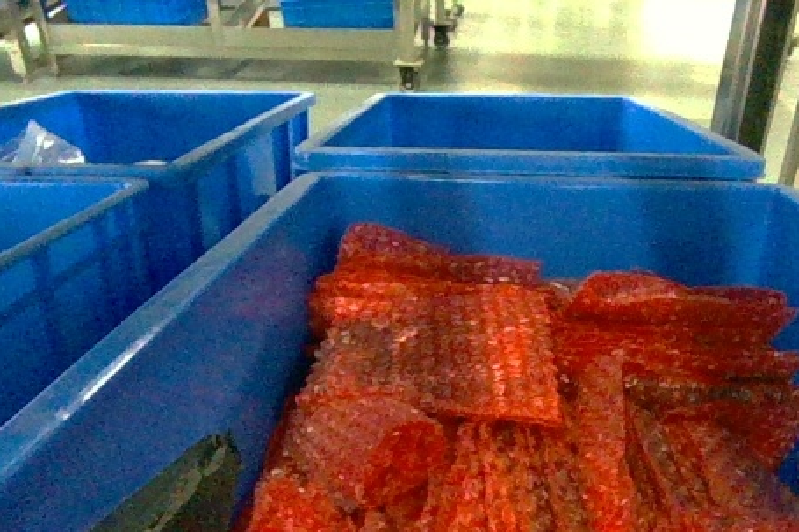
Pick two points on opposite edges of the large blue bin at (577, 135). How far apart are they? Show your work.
Physical size ~ 35.3 cm
Endpoints: (327, 131), (726, 138)
Size in pixels = sqrt((726 - 327)**2 + (138 - 131)**2) = 399 px
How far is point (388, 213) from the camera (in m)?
0.511
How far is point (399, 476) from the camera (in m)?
0.306
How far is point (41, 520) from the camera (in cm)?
19.5
